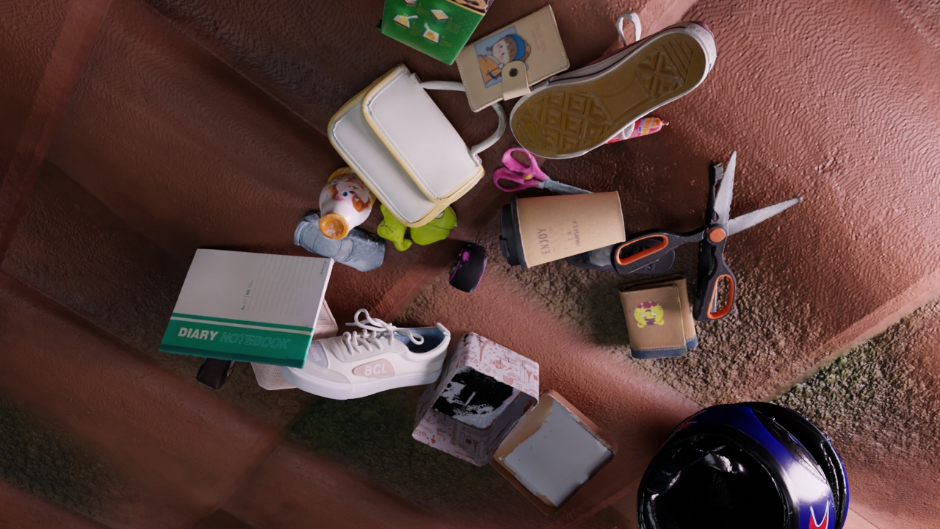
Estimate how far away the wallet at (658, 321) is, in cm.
90.2
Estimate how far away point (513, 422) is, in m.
0.93
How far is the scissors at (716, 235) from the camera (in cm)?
81.2
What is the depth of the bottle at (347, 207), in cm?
81.0
